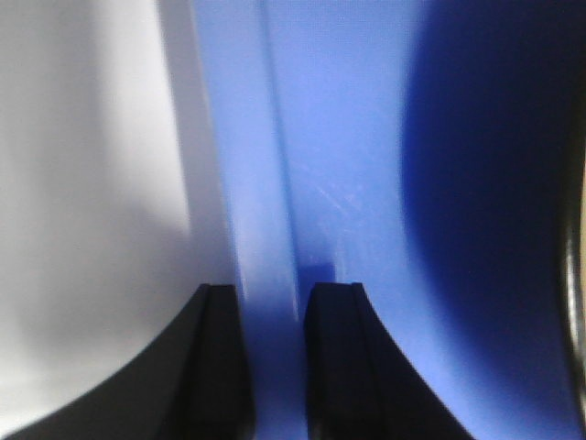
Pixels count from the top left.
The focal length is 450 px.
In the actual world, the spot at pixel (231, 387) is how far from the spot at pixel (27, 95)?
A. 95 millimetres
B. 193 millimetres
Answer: A
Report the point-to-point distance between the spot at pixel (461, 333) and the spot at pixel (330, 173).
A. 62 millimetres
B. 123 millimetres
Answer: A
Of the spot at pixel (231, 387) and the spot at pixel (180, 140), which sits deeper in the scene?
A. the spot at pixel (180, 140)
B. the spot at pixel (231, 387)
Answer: A
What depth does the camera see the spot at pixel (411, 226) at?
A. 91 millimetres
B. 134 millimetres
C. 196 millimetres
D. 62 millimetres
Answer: B
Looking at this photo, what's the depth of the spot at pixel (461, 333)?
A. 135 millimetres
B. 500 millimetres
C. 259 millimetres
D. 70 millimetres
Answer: A
